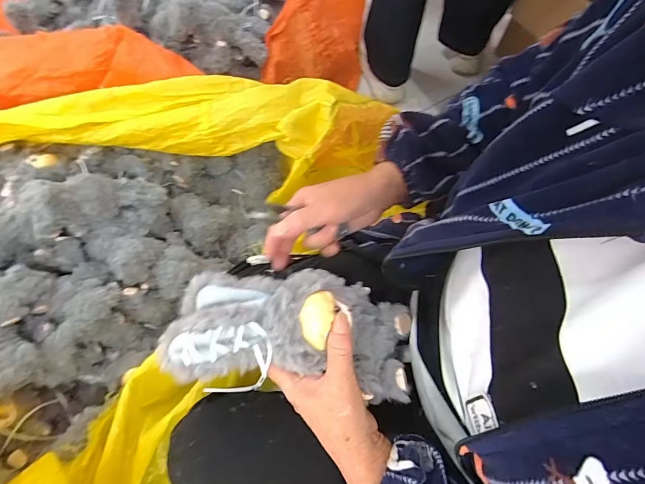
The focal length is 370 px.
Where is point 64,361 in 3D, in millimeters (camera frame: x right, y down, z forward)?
(-421, 195, 607)

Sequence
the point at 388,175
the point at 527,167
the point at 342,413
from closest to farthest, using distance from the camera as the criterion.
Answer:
the point at 527,167
the point at 342,413
the point at 388,175

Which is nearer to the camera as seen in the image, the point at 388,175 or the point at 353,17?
the point at 388,175

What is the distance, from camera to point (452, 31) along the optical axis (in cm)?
95.8

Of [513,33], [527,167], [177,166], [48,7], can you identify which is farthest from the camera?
[513,33]

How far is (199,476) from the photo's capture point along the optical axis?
30.0 centimetres

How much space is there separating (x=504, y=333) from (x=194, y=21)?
0.917m

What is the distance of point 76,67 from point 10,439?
70.3 centimetres

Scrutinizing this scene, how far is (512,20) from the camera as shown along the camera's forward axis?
1055 millimetres

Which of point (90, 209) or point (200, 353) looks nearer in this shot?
point (200, 353)

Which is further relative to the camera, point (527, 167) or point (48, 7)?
point (48, 7)

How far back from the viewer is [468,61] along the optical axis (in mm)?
1048

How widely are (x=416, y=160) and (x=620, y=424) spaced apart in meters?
0.249

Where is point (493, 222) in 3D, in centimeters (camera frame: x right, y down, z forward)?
(11.1, -1.3, 24.2)

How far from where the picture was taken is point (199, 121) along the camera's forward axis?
2.190 ft

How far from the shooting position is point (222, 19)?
0.855 metres

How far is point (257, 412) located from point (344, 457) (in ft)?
0.307

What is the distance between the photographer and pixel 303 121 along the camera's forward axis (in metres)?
0.642

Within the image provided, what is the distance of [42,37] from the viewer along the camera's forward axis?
75.4cm

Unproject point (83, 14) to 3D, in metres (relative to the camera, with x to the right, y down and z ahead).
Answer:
(-0.621, -0.590, 0.964)

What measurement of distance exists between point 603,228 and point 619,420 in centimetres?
9.0

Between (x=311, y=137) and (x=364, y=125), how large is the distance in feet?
0.314

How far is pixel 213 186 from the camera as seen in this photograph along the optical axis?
2.822ft
